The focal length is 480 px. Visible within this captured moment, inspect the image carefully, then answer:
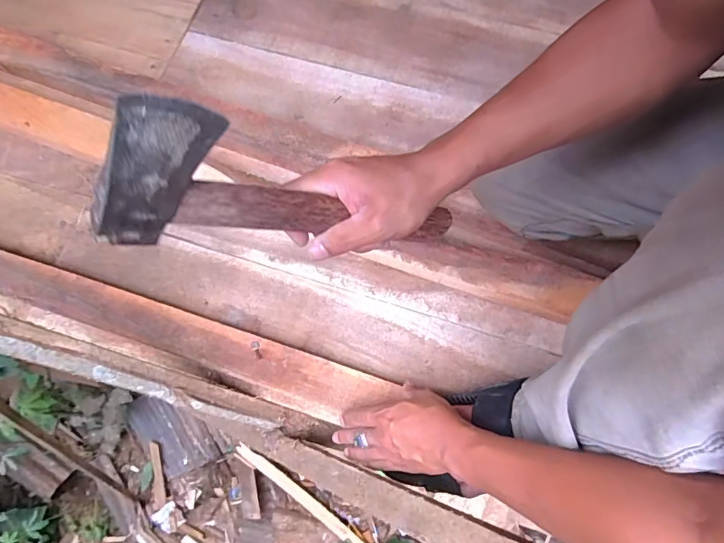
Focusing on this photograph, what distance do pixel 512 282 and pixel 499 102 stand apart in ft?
1.06

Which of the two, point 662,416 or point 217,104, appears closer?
point 662,416

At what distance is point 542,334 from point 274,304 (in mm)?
370

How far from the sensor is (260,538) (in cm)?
246.5

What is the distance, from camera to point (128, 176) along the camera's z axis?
24.2 centimetres

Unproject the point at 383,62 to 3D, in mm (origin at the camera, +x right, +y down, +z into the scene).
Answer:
(35, -349, 798)

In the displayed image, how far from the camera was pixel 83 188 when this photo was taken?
73.0 centimetres

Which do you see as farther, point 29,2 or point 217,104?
point 29,2

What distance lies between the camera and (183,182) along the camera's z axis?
0.867 ft

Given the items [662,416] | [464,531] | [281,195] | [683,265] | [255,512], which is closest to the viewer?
[683,265]

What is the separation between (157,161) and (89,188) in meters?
0.58

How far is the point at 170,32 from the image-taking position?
819 millimetres

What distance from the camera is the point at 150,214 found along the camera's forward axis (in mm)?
270

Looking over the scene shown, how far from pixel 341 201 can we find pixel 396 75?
525mm

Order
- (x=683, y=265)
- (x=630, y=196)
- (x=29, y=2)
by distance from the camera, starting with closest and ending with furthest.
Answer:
(x=683, y=265) < (x=630, y=196) < (x=29, y=2)

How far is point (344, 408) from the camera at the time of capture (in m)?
0.58

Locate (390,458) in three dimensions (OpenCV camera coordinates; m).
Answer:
(0.030, 0.198, 0.506)

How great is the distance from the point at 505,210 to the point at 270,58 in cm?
48.1

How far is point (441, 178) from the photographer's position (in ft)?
1.17

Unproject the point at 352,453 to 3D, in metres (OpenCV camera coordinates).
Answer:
(-0.011, 0.211, 0.555)

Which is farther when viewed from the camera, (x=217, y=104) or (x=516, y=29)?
(x=516, y=29)

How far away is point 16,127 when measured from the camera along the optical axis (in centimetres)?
72.1

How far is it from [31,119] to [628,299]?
32.65 inches
